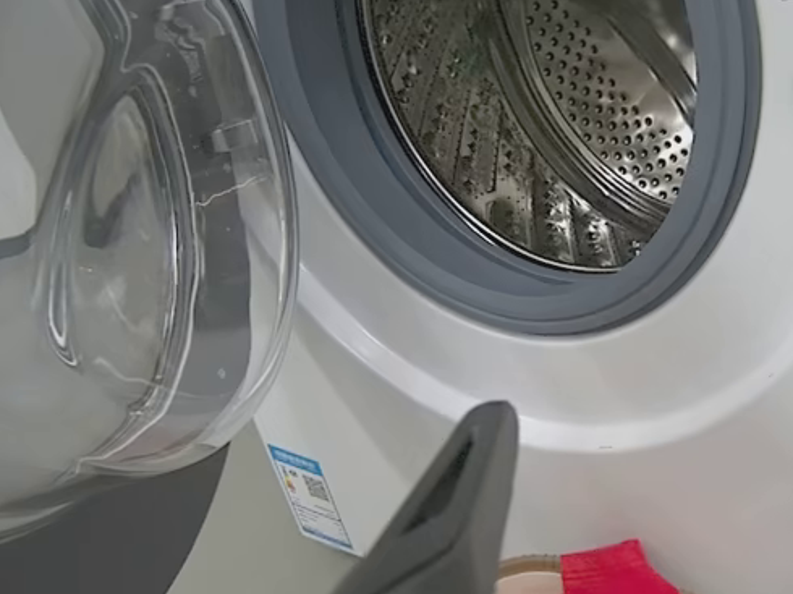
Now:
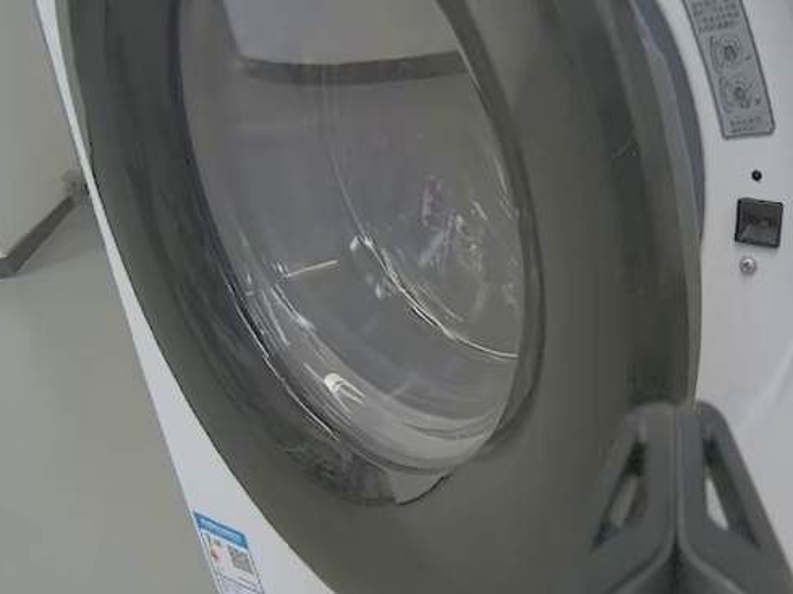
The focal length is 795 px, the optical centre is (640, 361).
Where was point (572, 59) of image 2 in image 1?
moved
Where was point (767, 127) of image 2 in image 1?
out of view
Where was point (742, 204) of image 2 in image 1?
out of view
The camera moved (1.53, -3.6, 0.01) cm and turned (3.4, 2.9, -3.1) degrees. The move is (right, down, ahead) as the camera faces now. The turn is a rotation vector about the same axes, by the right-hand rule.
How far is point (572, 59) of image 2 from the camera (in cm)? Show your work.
Same point in image 1: it moved, so can't triangulate
Depth by eye ≈ 22.9 cm
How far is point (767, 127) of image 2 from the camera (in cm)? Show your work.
Same point in image 1: out of view, so can't triangulate
Depth by eye ≈ 36.5 cm
